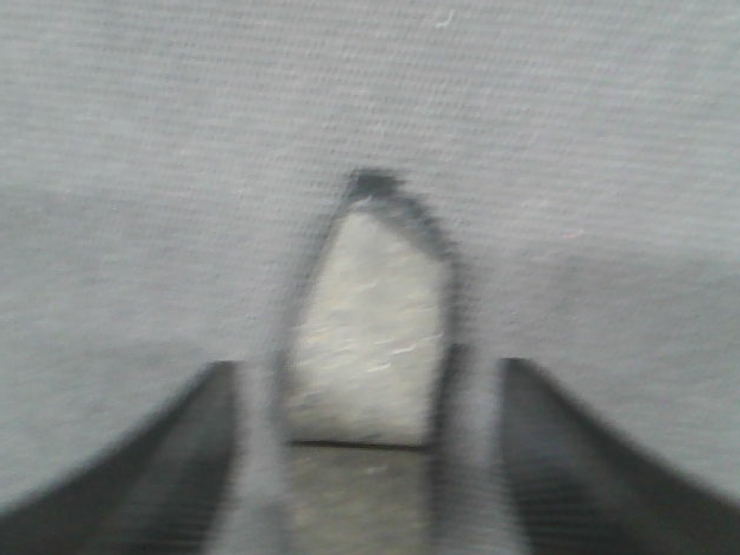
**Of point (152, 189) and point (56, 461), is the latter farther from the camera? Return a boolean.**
true

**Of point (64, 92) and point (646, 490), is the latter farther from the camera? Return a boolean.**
false

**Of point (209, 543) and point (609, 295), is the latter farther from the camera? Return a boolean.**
true

